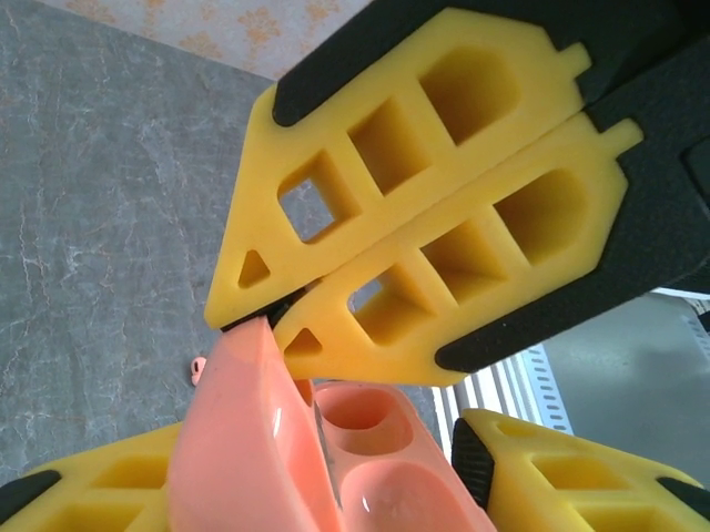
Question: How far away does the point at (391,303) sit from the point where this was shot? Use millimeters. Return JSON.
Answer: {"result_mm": 77}

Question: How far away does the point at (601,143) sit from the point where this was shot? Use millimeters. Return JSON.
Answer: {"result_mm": 53}

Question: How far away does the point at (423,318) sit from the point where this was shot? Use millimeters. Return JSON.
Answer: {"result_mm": 65}

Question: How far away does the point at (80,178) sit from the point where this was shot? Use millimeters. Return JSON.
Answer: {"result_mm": 402}

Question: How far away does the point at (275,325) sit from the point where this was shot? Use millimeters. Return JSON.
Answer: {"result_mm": 68}

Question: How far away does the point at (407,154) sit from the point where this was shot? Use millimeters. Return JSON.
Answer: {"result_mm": 62}

